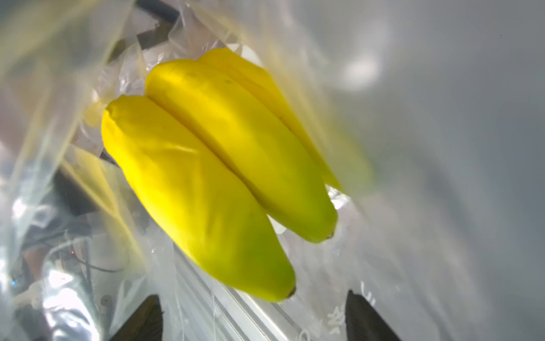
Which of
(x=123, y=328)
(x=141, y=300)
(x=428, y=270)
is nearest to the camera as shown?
(x=123, y=328)

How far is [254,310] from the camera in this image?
0.795 feet

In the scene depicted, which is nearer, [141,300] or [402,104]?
[402,104]

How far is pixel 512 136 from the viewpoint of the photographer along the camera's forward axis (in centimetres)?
10.5

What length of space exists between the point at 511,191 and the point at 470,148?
0.02m

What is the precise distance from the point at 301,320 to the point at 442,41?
0.17m

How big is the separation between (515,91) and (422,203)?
0.05 m

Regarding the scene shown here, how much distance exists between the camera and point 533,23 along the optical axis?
94mm

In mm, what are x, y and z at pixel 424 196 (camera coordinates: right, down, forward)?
(65, 10, 129)

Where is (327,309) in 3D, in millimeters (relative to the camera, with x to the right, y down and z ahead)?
(33, 77, 182)

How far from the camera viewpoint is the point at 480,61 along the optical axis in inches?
4.16

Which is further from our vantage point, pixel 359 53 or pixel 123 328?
pixel 359 53

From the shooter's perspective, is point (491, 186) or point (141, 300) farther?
point (141, 300)

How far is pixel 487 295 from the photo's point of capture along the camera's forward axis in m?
0.12

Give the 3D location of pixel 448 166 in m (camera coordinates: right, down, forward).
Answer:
(0.070, -0.002, 0.120)

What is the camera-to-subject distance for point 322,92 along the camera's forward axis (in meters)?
0.15

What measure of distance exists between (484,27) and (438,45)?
0.048ft

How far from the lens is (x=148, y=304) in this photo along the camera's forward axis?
0.291 ft

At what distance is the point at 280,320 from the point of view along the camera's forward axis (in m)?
0.22

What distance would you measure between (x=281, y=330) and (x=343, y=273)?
0.268 feet

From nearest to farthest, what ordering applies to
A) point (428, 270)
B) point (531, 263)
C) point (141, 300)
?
point (531, 263), point (428, 270), point (141, 300)

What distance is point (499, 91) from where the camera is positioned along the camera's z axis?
4.10 inches

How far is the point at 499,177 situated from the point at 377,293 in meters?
0.08
